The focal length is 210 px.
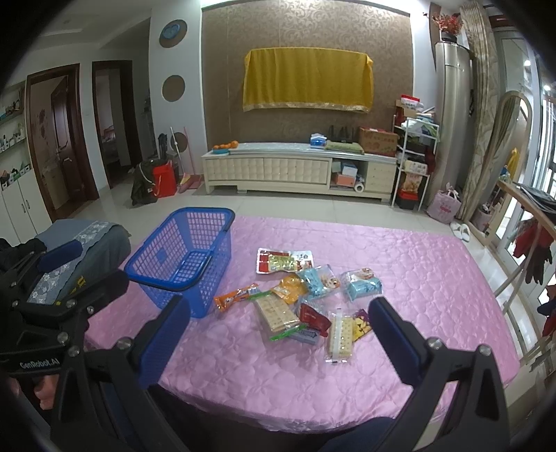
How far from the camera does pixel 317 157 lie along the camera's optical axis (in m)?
1.571

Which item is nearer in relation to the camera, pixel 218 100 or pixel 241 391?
pixel 241 391

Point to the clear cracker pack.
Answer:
[276,315]

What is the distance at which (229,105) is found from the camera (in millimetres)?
1680

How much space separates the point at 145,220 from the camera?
59.41 inches

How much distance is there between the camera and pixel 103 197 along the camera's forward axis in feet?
6.563

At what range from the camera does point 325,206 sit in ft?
5.356

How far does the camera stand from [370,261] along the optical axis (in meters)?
0.521

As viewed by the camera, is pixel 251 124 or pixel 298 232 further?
pixel 251 124

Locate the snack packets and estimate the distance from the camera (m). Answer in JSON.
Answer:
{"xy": [295, 299], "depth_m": 0.424}

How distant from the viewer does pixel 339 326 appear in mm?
358

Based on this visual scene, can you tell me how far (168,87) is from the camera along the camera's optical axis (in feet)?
5.008

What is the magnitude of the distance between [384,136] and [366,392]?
1.739m

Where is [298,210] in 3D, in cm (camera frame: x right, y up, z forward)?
(14.2, 19.2, 158.3)

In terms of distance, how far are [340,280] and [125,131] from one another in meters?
3.727

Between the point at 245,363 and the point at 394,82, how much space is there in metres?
2.169

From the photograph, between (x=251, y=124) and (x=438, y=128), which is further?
(x=251, y=124)

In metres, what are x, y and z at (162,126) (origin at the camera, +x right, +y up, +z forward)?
(-1.228, 1.146, 1.765)

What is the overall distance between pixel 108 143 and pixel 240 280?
4.142 metres
